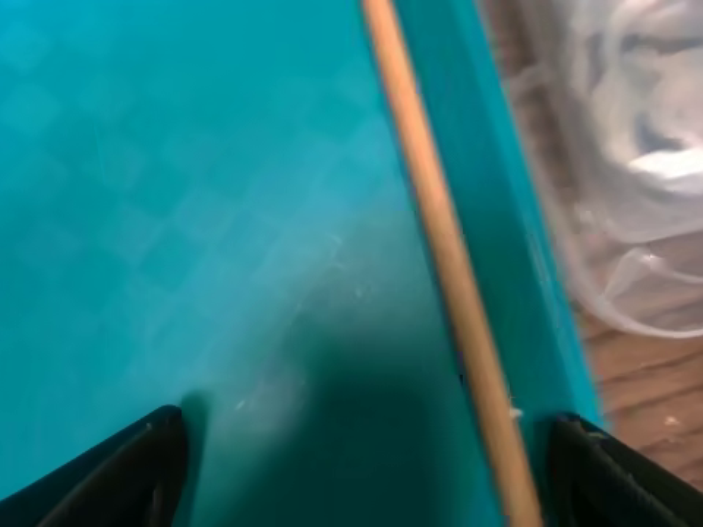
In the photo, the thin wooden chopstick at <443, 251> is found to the right of the gripper.
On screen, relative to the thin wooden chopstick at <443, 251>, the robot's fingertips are lower.
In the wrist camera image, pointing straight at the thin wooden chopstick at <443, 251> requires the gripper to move up.
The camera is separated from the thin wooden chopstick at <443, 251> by 110 mm.
